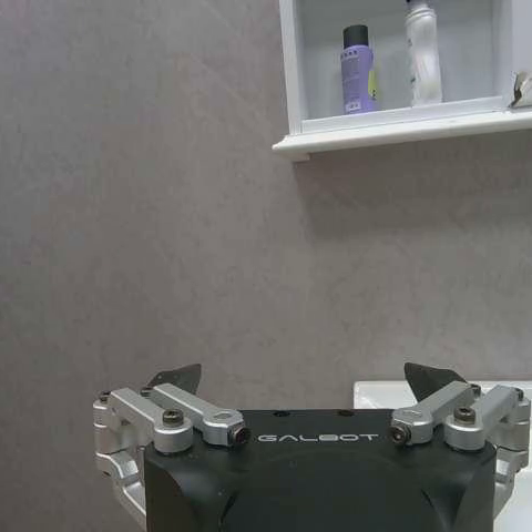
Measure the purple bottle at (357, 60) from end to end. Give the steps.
True span ~ 11.6 cm
Endpoints: (355, 26), (361, 112)
Span in pixels = sqrt((361 - 355)**2 + (112 - 26)**2) = 86 px
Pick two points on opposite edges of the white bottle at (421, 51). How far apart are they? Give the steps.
True span ~ 3.4 cm
Endpoints: (409, 53), (436, 50)
Span in pixels = sqrt((436 - 409)**2 + (53 - 50)**2) = 27 px
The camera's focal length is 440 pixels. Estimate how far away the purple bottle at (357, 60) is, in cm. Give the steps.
Depth = focal length * true span / span in pixels = 440 * 11.6 / 86 = 59.3 cm
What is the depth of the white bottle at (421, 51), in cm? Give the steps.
Depth = focal length * true span / span in pixels = 440 * 3.4 / 27 = 55.4 cm
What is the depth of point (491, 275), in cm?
64.9
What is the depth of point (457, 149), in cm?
63.1
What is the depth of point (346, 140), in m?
0.549
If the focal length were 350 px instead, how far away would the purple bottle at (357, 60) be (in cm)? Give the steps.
Depth = focal length * true span / span in pixels = 350 * 11.6 / 86 = 47.2 cm
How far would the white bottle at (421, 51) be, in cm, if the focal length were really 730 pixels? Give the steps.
Depth = focal length * true span / span in pixels = 730 * 3.4 / 27 = 91.9 cm
